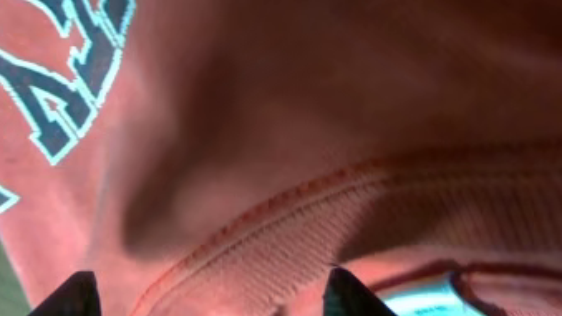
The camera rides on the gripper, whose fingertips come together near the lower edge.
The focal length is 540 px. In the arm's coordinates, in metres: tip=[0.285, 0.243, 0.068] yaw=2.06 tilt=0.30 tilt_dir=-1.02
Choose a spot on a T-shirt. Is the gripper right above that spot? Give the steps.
T-shirt: pixel (309, 45)
Spot straight below the gripper: (222, 282)
Error right in the picture ≈ 0.011 m
Error up in the picture ≈ 0.045 m
Picture right, in the arm's axes = (cos(yaw), sin(yaw)) = (cos(2.06), sin(2.06)) = (-0.470, 0.883)
Picture up, in the arm's axes = (-sin(yaw), cos(yaw)) = (-0.883, -0.470)
Move = error right × picture right + error up × picture up = 0.011 × (-0.470, 0.883) + 0.045 × (-0.883, -0.470) = (-0.045, -0.011) m
Target = tip + move = (0.285, 0.243) + (-0.045, -0.011) = (0.240, 0.232) m
Distance to move = √((-0.045)² + (-0.011)²) = 0.046 m
Lined up (within 0.02 m)? 0.046 ≥ 0.02, so no
